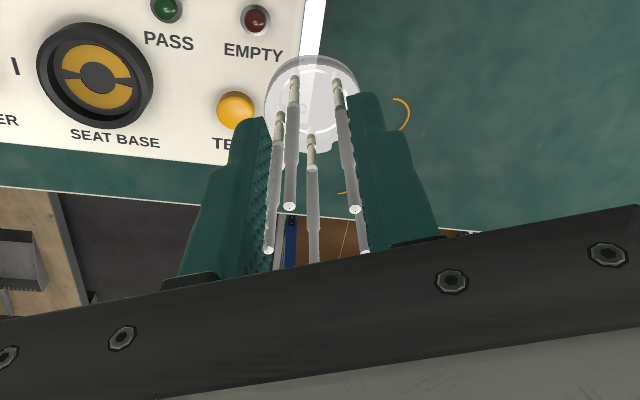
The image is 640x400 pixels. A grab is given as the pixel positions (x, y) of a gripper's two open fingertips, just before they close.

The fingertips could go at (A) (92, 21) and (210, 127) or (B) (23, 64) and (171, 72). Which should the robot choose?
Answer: B

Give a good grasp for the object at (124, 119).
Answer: [[30, 17], [159, 126]]

